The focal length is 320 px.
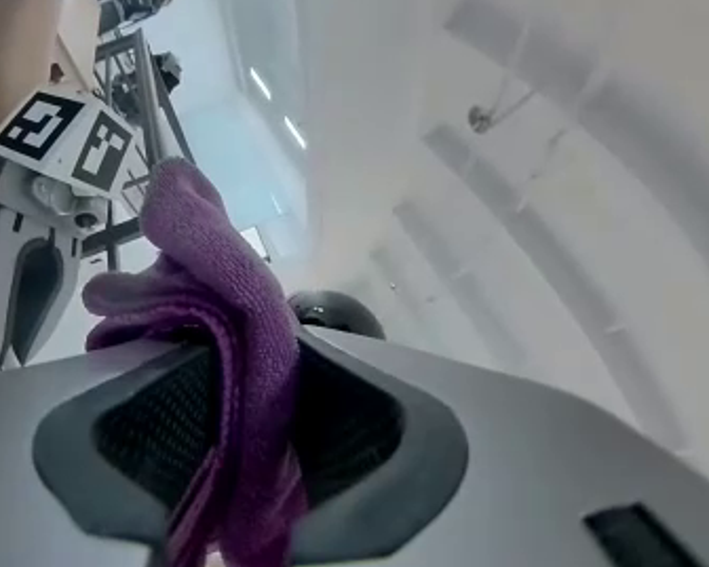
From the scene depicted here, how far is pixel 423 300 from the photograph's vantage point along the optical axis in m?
5.552

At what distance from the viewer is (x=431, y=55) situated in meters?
2.860

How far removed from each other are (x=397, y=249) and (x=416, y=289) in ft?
2.402

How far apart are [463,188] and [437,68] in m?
1.475

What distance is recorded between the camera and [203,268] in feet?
0.298

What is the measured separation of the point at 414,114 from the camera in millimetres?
3647

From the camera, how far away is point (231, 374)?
100mm

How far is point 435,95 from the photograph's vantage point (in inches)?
130.85

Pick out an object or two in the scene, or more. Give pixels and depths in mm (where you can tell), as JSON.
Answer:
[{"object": "dome", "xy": [338, 317]}, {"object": "cloth", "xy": [224, 338], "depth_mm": 96}]

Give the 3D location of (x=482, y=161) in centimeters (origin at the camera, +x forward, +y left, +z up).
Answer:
(342.0, -147.8, 126.0)

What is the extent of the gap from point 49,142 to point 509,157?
3.633m

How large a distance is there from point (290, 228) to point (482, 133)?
4.931 m

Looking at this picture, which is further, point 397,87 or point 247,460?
point 397,87

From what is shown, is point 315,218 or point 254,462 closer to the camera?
point 254,462

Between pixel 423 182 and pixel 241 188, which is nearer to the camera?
pixel 423 182

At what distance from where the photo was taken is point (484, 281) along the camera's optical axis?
435.9 cm

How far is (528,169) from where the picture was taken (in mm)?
2974

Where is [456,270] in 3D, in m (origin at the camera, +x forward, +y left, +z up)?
(4.723, -1.448, 0.140)
